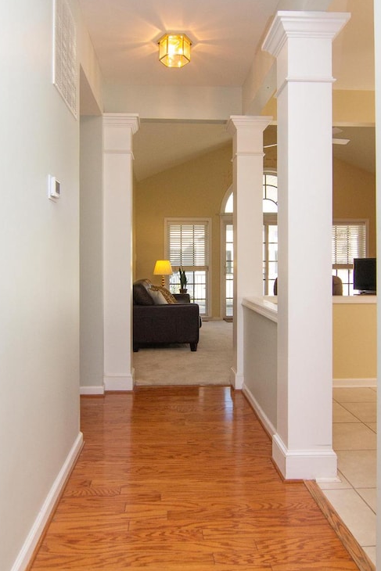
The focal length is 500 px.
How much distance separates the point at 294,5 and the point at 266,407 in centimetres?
248

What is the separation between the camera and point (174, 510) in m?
2.34

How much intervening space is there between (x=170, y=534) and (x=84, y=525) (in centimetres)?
38

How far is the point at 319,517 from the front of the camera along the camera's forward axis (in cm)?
229

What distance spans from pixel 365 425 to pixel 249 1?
9.48ft

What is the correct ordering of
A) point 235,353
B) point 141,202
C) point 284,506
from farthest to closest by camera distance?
1. point 141,202
2. point 235,353
3. point 284,506

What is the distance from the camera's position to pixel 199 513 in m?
2.32

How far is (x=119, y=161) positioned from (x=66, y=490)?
274 centimetres

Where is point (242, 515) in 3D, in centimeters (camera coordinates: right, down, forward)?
(24, 103, 230)

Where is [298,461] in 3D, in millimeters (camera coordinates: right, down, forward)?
(563, 913, 2654)

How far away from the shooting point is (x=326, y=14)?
2.47 metres

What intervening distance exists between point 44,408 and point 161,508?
72cm

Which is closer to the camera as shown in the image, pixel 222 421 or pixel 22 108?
pixel 22 108

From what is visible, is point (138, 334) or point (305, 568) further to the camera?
point (138, 334)

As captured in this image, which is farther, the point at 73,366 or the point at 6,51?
the point at 73,366

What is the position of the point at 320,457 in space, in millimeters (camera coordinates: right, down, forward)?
(680, 900, 2662)

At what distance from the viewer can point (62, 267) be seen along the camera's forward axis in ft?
8.25

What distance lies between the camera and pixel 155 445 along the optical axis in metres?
3.16

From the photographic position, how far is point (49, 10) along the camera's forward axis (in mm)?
2177

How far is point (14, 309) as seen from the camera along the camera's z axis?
67.0 inches

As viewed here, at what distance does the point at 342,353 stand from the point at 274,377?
1.55m

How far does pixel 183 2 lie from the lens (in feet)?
9.82

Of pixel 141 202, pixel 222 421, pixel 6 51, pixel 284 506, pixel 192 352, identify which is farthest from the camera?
pixel 141 202
